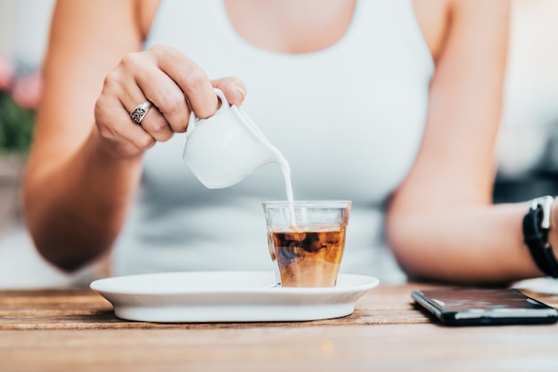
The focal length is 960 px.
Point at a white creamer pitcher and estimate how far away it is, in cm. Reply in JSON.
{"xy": [226, 147], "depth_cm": 72.7}
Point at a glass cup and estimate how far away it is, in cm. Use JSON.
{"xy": [307, 240], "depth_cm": 72.6}
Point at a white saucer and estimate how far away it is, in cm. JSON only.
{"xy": [229, 295], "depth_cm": 65.8}
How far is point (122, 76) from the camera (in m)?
0.744
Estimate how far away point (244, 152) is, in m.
0.735
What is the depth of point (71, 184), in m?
0.929
